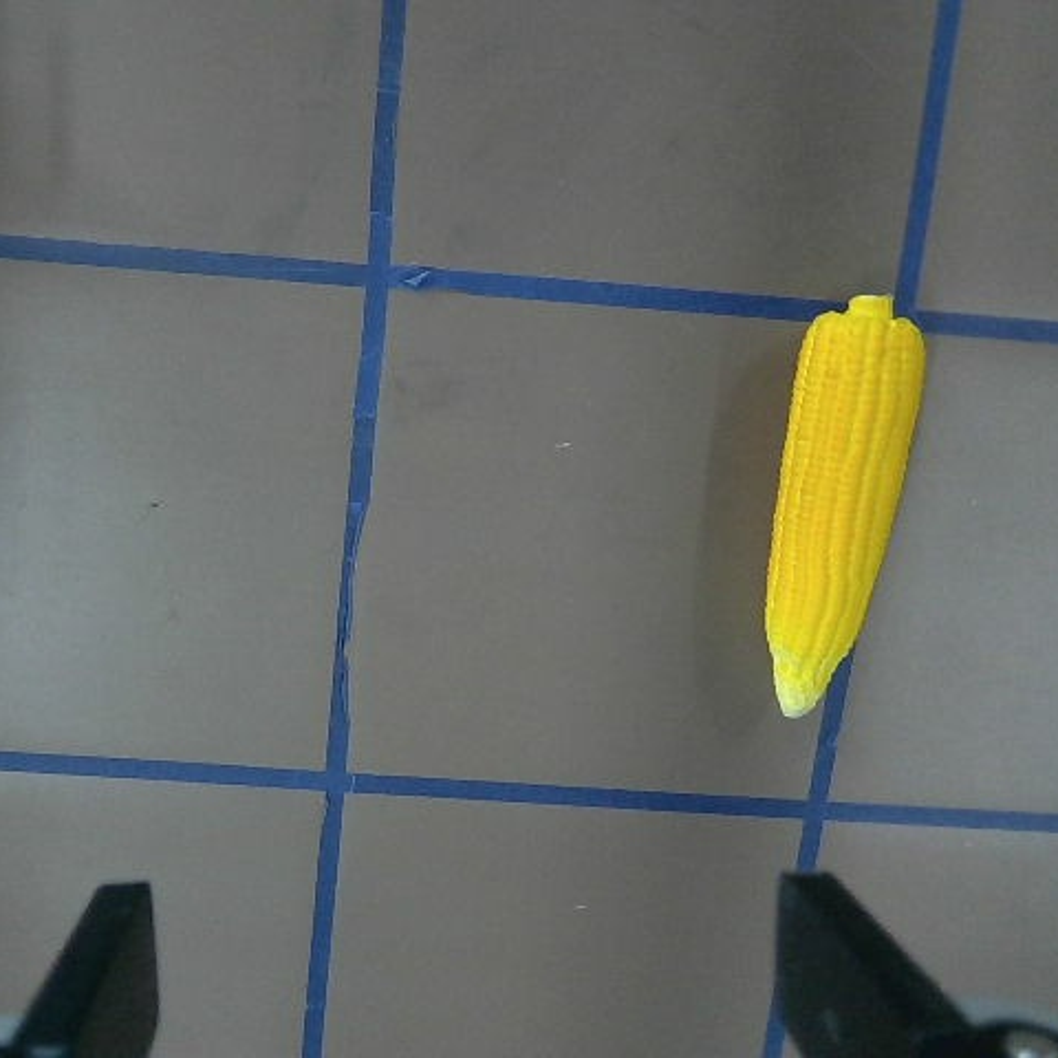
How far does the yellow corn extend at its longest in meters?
0.188 metres.
